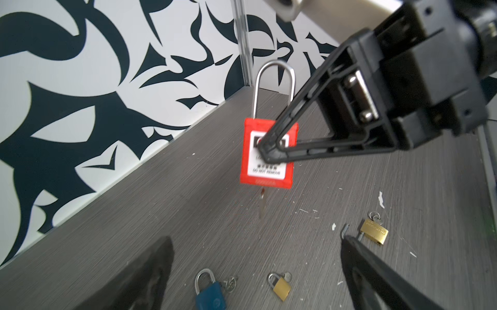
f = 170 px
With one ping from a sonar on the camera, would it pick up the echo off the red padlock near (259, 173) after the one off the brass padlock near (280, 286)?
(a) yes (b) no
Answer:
(b) no
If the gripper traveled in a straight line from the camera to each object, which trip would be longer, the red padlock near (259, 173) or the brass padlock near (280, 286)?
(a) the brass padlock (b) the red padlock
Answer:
(a) the brass padlock
